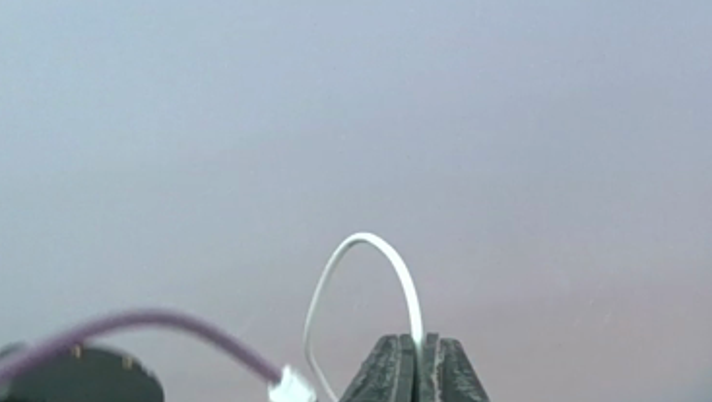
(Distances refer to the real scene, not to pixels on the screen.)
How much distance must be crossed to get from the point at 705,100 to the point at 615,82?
0.306 ft

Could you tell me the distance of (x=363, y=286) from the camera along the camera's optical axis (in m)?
0.74

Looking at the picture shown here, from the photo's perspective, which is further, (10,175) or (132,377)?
(10,175)

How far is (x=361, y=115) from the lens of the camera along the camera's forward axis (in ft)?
2.17

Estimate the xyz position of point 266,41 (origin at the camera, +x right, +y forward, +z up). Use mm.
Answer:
(-63, 622, 115)

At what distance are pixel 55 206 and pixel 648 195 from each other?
50.8 centimetres

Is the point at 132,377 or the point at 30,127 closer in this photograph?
the point at 132,377

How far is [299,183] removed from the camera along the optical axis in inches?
26.70

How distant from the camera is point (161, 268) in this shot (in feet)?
2.25

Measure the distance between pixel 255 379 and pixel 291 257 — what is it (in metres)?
0.13

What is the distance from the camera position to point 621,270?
2.582ft

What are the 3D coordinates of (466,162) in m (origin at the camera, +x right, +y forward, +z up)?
(0.094, 0.700, 0.032)

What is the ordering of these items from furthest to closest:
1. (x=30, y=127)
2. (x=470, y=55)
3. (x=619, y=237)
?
1. (x=619, y=237)
2. (x=470, y=55)
3. (x=30, y=127)

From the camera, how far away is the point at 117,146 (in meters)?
0.64

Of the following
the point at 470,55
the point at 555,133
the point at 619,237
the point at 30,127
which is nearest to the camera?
the point at 30,127

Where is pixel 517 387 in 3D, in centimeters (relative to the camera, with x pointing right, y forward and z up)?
(16.4, 82.6, -18.9)

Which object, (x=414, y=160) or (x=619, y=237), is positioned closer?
(x=414, y=160)

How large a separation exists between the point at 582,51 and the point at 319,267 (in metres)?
0.28

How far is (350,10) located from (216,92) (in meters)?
0.12

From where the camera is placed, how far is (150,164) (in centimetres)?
64.6

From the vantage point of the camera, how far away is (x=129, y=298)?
27.31 inches

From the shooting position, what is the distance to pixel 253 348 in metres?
0.74
